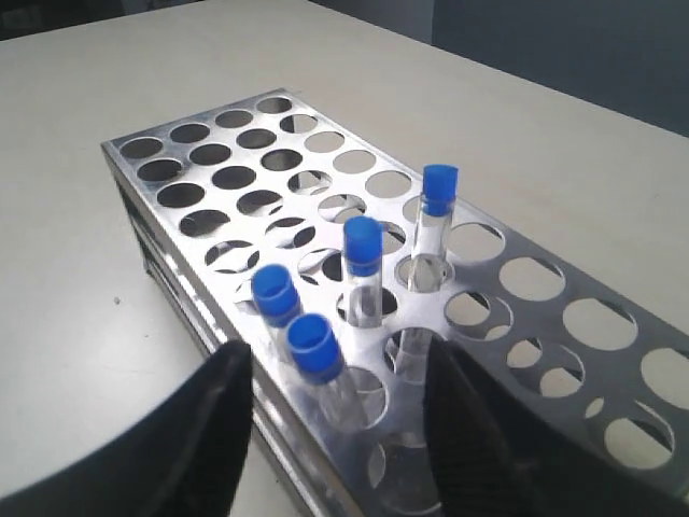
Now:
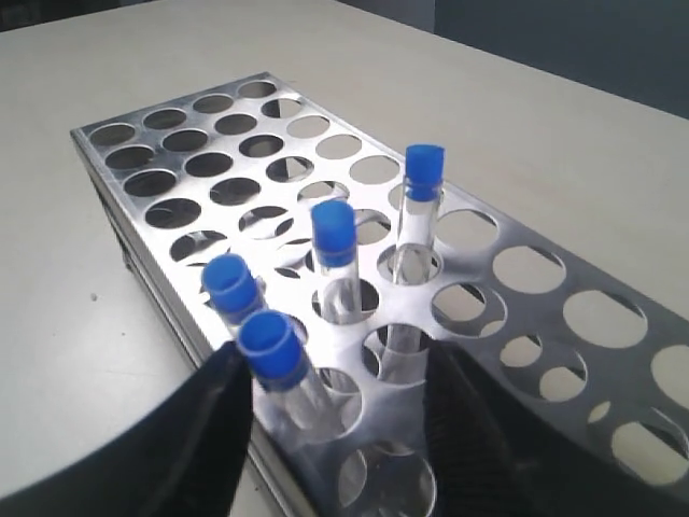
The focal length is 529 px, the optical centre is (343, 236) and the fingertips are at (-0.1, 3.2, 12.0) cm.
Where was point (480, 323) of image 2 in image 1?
[484, 328]
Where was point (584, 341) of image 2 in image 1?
[581, 345]
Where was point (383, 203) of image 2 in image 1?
[398, 215]
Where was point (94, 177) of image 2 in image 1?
[126, 188]
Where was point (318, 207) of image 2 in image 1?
[349, 222]
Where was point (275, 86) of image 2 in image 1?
[290, 102]
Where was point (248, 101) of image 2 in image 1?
[266, 116]
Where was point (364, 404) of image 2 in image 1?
[388, 398]
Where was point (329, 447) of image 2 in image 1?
[356, 437]
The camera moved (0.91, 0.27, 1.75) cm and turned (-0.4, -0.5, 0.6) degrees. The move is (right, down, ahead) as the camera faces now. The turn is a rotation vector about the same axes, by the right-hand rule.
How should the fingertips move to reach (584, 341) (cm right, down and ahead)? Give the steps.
Same point in image 1: (581, 345)
Lens distortion: small
Without the rotation = (581, 345) rotated by (0.4, 0.5, -0.6) degrees = (587, 339)
Shift in x = 587 - 584 = 3 px, too small to triangulate
Depth: about 14.4 cm
Right of the camera = (x - centre x) * depth / focal length = (584 - 343) * 14.4 / 529 = 6.6 cm
Down from the camera = (y - centre y) * depth / focal length = (341 - 236) * 14.4 / 529 = 2.9 cm
Offset = (right, down, depth) - fingertips = (6.6, 2.9, 14.4) - (-0.1, 3.2, 12.0) = (6.7, -0.3, 2.4) cm
Would closing now pinch that exact spot? no
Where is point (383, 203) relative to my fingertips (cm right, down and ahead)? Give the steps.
Same point in image 1: (398, 215)
Lens distortion: small
Without the rotation = (398, 215) rotated by (0.4, 0.5, -0.6) degrees = (402, 211)
Shift in x = 402 - 383 = 19 px
Pixels from centre = 402 - 343 = 59 px
Depth = (focal length * move right - pixels from centre * move ahead) / shift = (529 * 0.91 - 59 * 1.75) / 19 = (481.39 - 103.25) / 19 = 378.14 / 19 = 19.9 cm
Right of the camera = (x - centre x) * depth / focal length = (383 - 343) * 19.9 / 529 = 1.5 cm
Down from the camera = (y - centre y) * depth / focal length = (203 - 236) * 19.9 / 529 = -1.2 cm
Offset = (right, down, depth) - fingertips = (1.5, -1.2, 19.9) - (-0.1, 3.2, 12.0) = (1.6, -4.4, 7.9) cm
Would closing now pinch that exact spot? no
